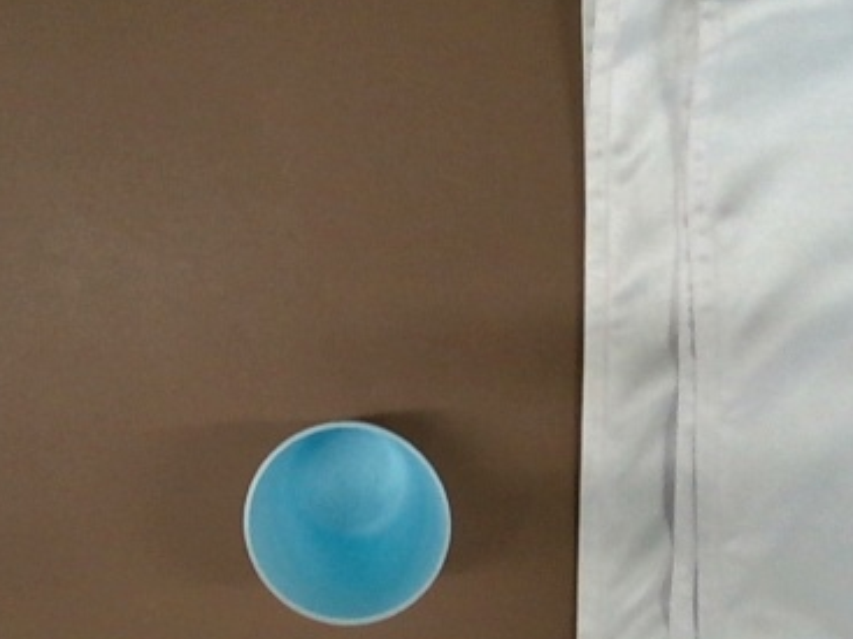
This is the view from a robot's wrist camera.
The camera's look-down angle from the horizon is 86 deg.
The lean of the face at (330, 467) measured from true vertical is 87 deg.
